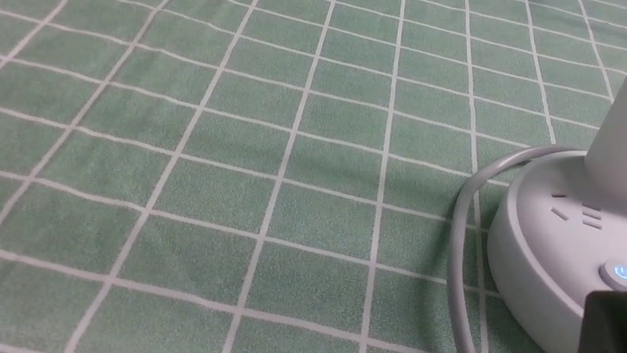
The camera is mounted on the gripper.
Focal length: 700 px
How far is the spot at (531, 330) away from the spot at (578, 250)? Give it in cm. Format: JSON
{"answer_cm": 4}

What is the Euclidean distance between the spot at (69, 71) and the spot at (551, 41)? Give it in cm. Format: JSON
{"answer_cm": 32}

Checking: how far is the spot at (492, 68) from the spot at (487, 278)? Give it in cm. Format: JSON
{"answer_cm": 19}

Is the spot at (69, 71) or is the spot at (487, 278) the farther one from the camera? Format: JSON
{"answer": "spot at (69, 71)"}

